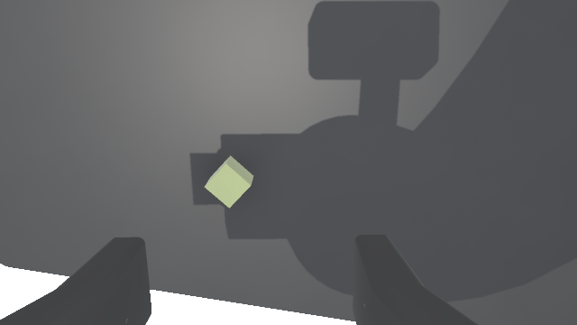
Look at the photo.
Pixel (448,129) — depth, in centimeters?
31.8 cm

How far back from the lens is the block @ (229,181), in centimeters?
30.4 cm

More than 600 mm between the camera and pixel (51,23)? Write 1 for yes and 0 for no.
0

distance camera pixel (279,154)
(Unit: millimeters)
324 mm

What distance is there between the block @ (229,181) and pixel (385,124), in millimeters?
123 mm

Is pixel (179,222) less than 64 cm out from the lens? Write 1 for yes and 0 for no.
1

